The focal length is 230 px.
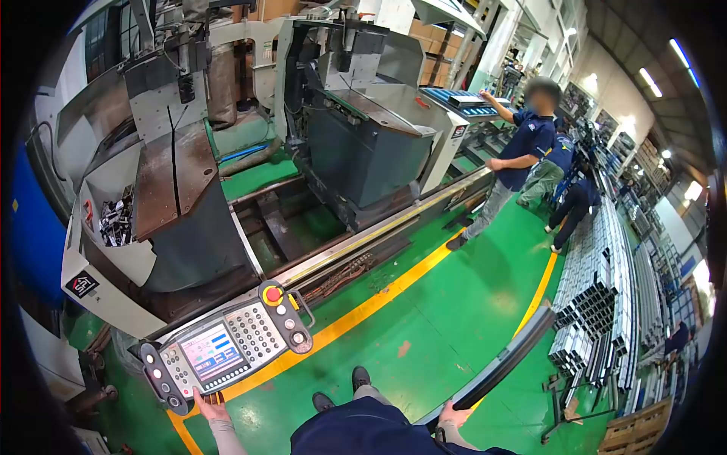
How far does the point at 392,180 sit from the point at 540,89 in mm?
1382

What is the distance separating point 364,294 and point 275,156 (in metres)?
1.987

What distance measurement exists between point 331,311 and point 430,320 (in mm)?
770

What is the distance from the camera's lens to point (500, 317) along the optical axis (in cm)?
185.3

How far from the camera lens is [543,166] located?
9.558 ft

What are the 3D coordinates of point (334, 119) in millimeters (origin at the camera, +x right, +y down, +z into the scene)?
(-181, -569, 1107)

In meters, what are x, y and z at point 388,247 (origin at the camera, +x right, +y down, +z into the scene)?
(0.149, 0.137, 1.786)

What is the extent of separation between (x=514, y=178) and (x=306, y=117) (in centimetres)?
163.6

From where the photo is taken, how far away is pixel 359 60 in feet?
3.328

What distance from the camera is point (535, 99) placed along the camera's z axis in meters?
1.246

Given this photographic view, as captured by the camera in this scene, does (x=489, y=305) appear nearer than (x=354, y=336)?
No

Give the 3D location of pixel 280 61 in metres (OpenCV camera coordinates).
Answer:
(-0.641, -1.203, 1.267)

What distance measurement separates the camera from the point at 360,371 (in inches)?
51.96

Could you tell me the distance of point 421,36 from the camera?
142.74 inches

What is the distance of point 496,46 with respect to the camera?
16.203 feet

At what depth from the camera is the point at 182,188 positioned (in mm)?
484

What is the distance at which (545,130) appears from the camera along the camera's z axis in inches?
49.38

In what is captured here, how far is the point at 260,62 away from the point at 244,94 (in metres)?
0.701

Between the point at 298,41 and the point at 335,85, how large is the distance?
0.612m
